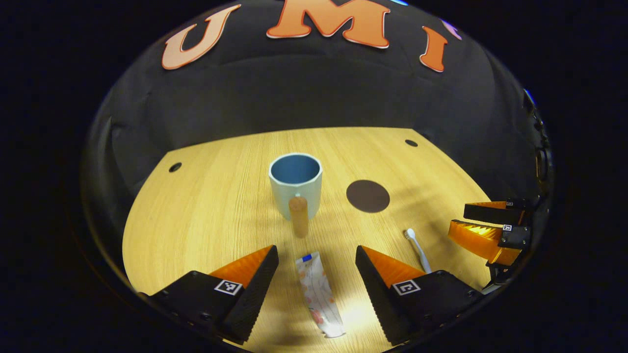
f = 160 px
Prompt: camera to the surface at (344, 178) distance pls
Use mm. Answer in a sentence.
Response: The estimated depth of the surface at (344, 178) from the camera is 343mm.

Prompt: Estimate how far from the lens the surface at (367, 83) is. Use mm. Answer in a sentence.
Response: In camera coordinates, the surface at (367, 83) has a depth of 428mm.

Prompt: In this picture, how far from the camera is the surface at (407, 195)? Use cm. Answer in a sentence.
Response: The camera sees the surface at (407, 195) at a depth of 30.2cm.

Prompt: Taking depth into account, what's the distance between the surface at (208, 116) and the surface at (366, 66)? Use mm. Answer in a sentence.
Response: The segment joining the surface at (208, 116) and the surface at (366, 66) has a length of 571mm.

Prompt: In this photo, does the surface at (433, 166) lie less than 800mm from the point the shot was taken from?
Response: Yes

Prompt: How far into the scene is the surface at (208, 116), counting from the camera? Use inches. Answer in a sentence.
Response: Measured from the camera, the surface at (208, 116) is 16.0in away.

